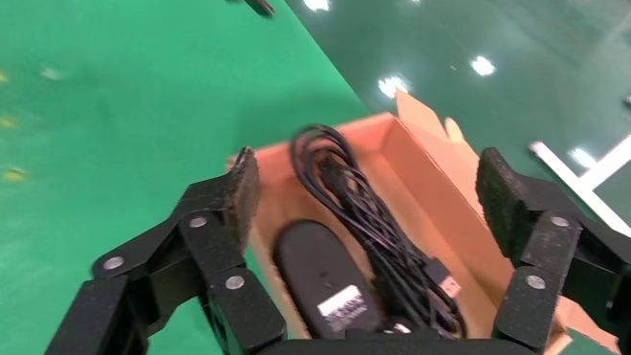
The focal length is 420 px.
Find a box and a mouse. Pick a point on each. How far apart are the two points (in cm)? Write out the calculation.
Box: pixel (439, 185), depth ≈ 43.6 cm
Mouse: pixel (315, 277), depth ≈ 34.9 cm
Difference across the image ≈ 14.2 cm
Depth difference = 43.6 - 34.9 = 8.7 cm
Total distance = sqrt(difference across the image^2 + depth difference^2) = sqrt(14.2^2 + 8.7^2) = 16.7 cm
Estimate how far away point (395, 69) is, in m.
1.77
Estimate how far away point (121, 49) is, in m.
0.47
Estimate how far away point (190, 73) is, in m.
0.49
